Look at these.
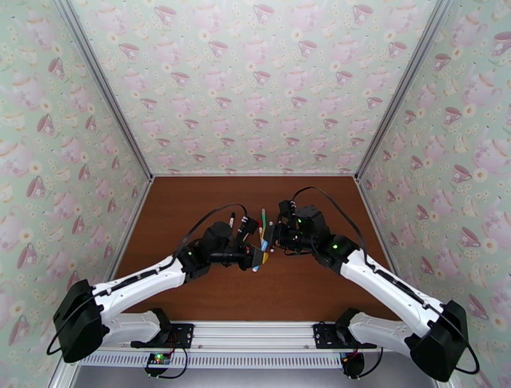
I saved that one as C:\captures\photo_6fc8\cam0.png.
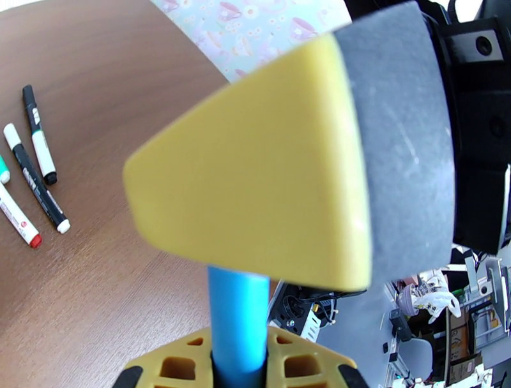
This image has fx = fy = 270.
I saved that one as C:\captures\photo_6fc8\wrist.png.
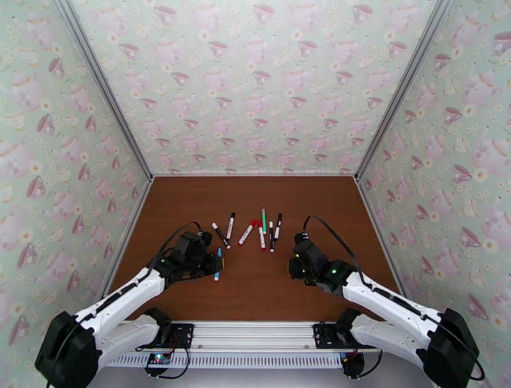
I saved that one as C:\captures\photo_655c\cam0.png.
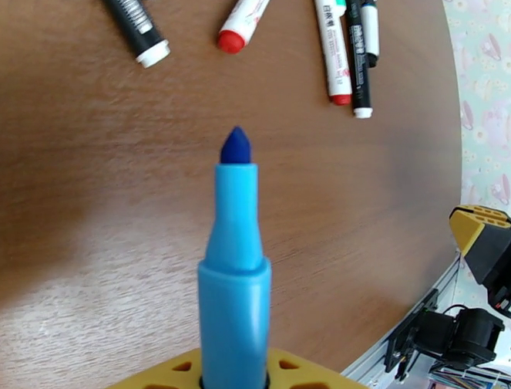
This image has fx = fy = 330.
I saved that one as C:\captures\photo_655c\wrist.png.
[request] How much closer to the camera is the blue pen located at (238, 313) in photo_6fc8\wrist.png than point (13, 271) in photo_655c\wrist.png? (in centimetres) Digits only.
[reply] 5.1
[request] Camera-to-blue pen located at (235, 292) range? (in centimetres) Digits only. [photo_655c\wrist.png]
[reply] 5.5
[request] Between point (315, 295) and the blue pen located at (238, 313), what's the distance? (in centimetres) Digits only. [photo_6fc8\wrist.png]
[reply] 38.8
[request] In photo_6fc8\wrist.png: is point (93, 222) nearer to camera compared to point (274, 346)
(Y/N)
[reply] N
